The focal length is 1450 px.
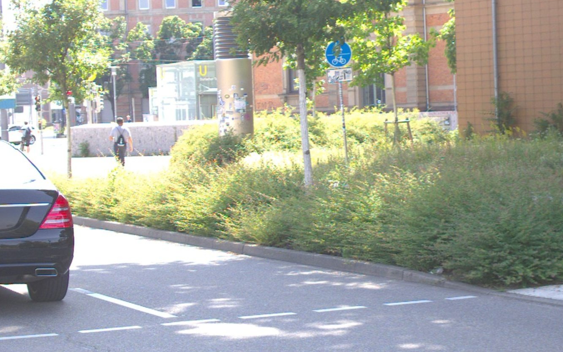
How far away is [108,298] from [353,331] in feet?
10.4

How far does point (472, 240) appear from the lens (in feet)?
44.4

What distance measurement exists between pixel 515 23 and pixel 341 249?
24.9 m

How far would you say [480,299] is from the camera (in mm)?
12865

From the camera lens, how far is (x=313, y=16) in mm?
18298

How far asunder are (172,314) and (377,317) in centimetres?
174

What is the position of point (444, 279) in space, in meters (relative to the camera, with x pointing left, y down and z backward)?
(-1.57, 0.99, -14.02)

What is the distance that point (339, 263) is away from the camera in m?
16.0

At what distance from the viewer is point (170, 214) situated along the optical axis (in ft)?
69.3

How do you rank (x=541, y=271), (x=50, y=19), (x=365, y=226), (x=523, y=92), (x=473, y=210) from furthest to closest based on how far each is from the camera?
(x=523, y=92) > (x=50, y=19) > (x=365, y=226) > (x=473, y=210) > (x=541, y=271)

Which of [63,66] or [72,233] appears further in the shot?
[63,66]

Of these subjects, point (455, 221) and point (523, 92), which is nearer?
point (455, 221)

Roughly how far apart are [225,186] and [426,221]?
19.9 ft

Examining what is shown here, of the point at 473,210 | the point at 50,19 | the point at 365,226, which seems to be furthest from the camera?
the point at 50,19

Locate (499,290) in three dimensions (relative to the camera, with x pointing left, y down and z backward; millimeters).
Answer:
(-1996, 1036, -13304)

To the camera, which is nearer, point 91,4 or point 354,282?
point 354,282

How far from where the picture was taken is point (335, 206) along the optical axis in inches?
646

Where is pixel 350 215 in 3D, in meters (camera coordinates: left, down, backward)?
(-0.74, 0.42, -15.68)

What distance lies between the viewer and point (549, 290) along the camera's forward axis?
13106 mm

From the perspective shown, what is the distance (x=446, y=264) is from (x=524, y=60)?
26.3 meters

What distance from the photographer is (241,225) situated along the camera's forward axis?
18807 mm

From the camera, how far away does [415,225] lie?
15.0 m

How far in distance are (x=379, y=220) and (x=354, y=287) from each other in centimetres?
187
